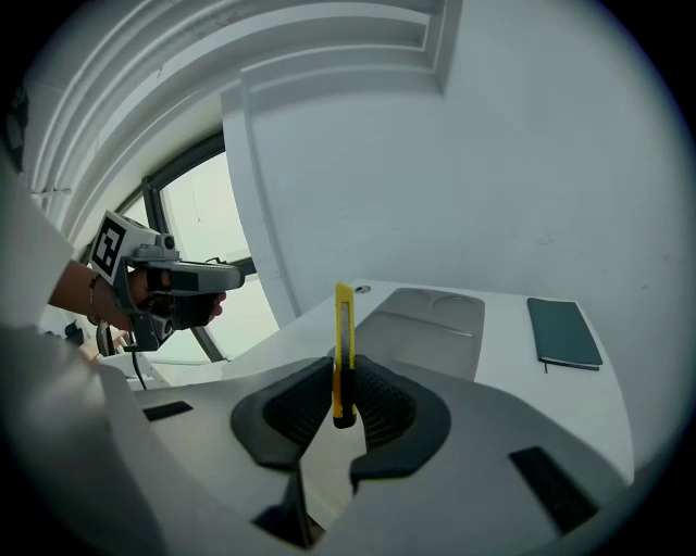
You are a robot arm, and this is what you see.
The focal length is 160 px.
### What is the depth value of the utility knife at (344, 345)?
Relative to the camera, the utility knife at (344, 345) sits at a depth of 10.7 cm.

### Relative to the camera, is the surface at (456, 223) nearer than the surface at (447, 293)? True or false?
false

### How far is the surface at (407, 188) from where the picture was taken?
Looking through the camera, the surface at (407, 188) is about 63.7 cm away.

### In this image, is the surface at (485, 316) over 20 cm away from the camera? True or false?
true

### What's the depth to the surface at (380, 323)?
The distance between the lens and the surface at (380, 323) is 28.8 cm.

